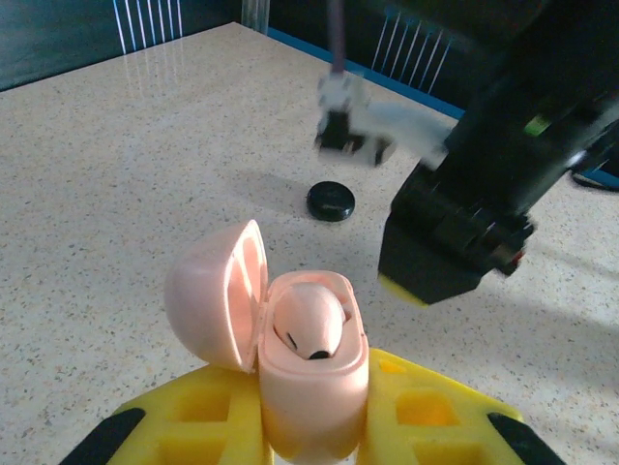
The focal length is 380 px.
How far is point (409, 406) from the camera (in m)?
0.067
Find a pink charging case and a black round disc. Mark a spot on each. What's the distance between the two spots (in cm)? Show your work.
Pink charging case: pixel (309, 408), depth ≈ 6.1 cm
Black round disc: pixel (331, 201), depth ≈ 37.2 cm
Difference in the image plane ≈ 6.3 cm
Depth difference = 37.2 − 6.1 = 31.1 cm
Total distance = √(difference in the image plane² + depth difference²) = √(6.3² + 31.1²) = 31.7 cm
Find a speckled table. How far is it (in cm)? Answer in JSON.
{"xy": [117, 174], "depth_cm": 37.5}
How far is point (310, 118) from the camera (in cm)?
50.7
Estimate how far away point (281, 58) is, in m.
0.620
